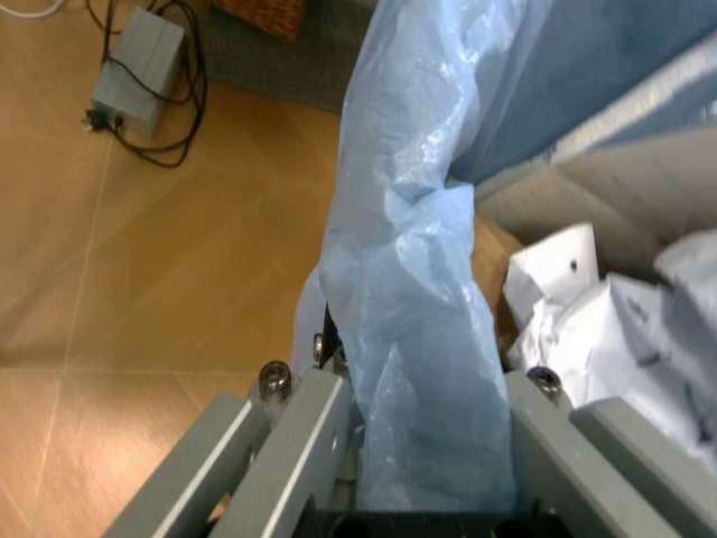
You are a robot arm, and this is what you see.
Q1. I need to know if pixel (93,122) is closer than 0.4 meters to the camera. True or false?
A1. false

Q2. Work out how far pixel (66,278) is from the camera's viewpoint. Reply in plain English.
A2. Roughly 0.752 meters from the viewpoint.

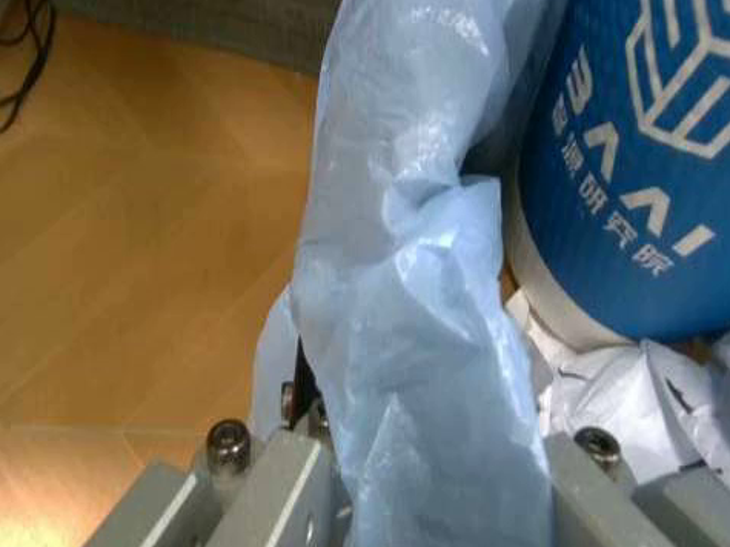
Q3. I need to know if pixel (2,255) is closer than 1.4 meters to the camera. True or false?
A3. true

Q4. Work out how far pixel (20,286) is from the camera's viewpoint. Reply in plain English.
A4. Roughly 0.777 meters from the viewpoint.

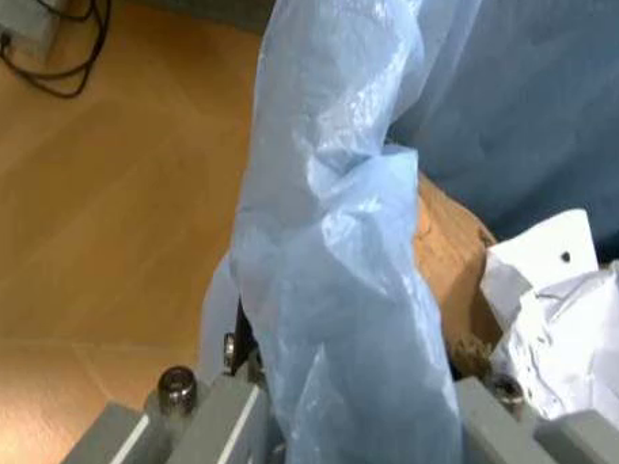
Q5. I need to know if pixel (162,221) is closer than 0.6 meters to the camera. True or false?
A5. false

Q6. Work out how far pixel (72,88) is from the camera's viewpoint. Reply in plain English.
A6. Roughly 0.879 meters from the viewpoint.

